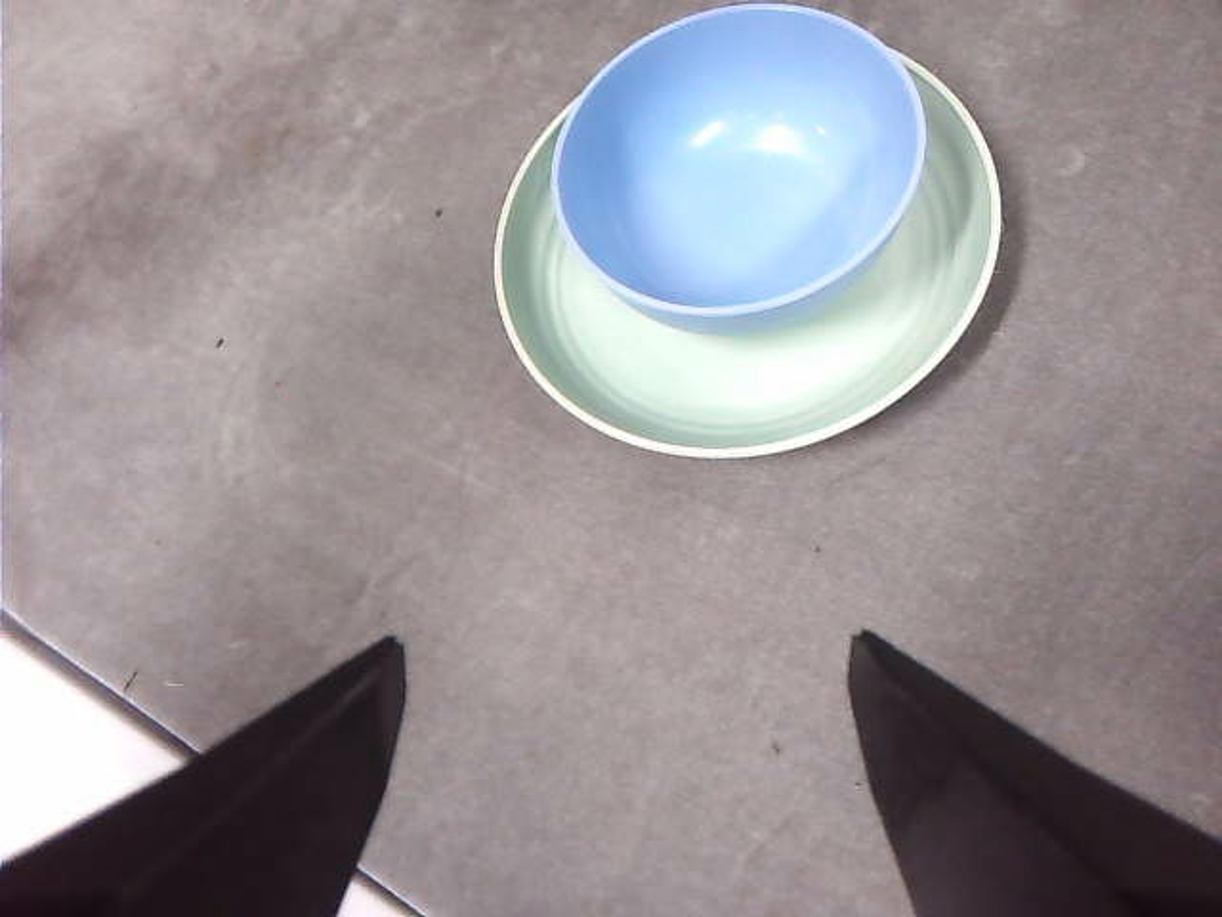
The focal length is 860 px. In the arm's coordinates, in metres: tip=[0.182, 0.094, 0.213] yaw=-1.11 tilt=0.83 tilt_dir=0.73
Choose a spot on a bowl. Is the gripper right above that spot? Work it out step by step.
Bowl: at (736, 155)
Where the gripper would land: (779, 772)
Gap right in the image: about -0.002 m
Gap up in the image: about 0.259 m
Image right, in the arm's axes = (cos(yaw), sin(yaw)) = (cos(-1.11), sin(-1.11)) = (0.445, -0.896)
Image up, in the arm's axes = (-sin(yaw), cos(yaw)) = (0.896, 0.445)
Move = gap right * image right + gap up * image up = -0.002 * (0.445, -0.896) + 0.259 * (0.896, 0.445) = (0.231, 0.117) m
New position = tip + move = (0.182, 0.094) + (0.231, 0.117) = (0.413, 0.211) m
Length of the move = sqrt(0.231^2 + 0.117^2) = 0.259 m
Lined up (within 0.02 m)? 0.259 >= 0.02, so no
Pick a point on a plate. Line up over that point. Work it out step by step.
Plate: at (764, 383)
Where the gripper would land: (779, 772)
Gap right in the image: about 0.004 m
Gap up in the image: about 0.145 m
Image right, in the arm's axes = (cos(yaw), sin(yaw)) = (cos(-1.11), sin(-1.11)) = (0.445, -0.896)
Image up, in the arm's axes = (-sin(yaw), cos(yaw)) = (0.896, 0.445)
Move = gap right * image right + gap up * image up = 0.004 * (0.445, -0.896) + 0.145 * (0.896, 0.445) = (0.132, 0.061) m
New position = tip + move = (0.182, 0.094) + (0.132, 0.061) = (0.314, 0.155) m
Length of the move = sqrt(0.132^2 + 0.061^2) = 0.145 m
Lined up to begin with (within 0.02 m)? 0.145 >= 0.02, so no
